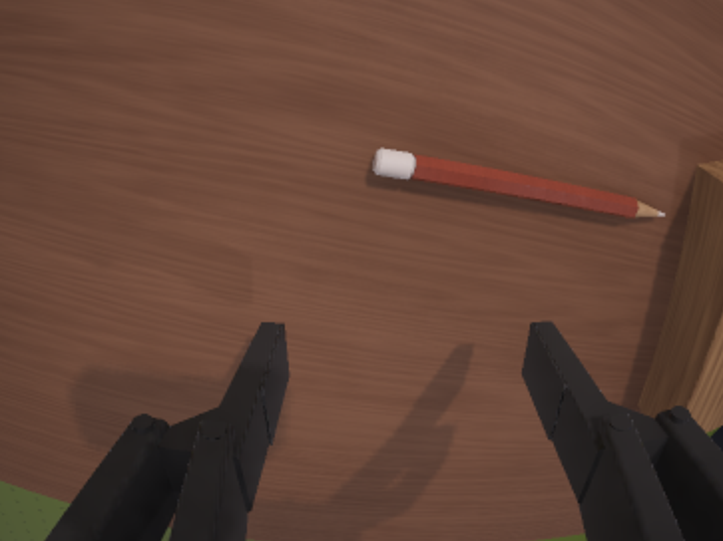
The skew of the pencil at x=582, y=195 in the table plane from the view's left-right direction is 11°.
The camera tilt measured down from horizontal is 56°.
